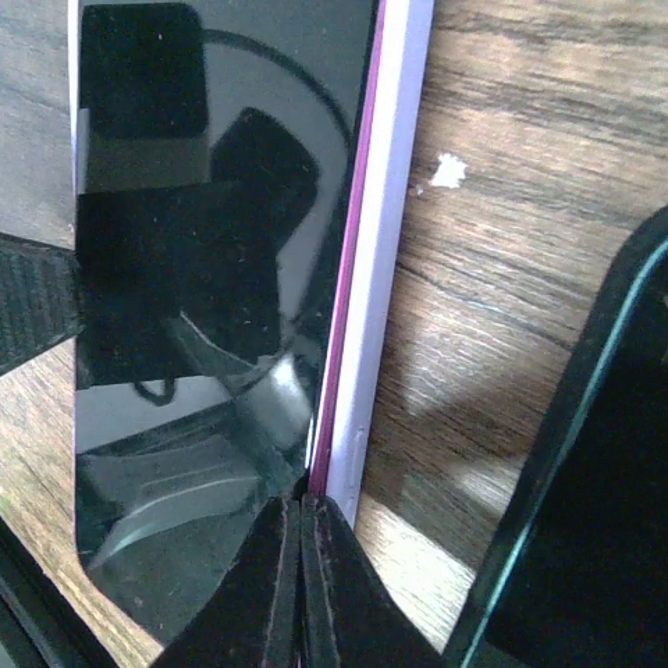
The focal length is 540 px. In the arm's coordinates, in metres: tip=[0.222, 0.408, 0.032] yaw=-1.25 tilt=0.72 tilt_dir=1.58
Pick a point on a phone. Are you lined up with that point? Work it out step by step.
Phone: at (242, 131)
Spot straight below the gripper: (352, 493)
Gap right in the image ≈ -0.013 m
Gap up in the image ≈ 0.068 m
Image right, in the arm's axes = (cos(yaw), sin(yaw)) = (cos(-1.25), sin(-1.25)) = (0.315, -0.949)
Image up, in the arm's axes = (-sin(yaw), cos(yaw)) = (0.949, 0.315)
Move = gap right × image right + gap up × image up = -0.013 × (0.315, -0.949) + 0.068 × (0.949, 0.315) = (0.060, 0.034) m
Goal = tip + move = (0.222, 0.408) + (0.060, 0.034) = (0.282, 0.442) m
Distance to move = √(0.060² + 0.034²) = 0.069 m
Lined up (within 0.02 m)? 0.069 ≥ 0.02, so no
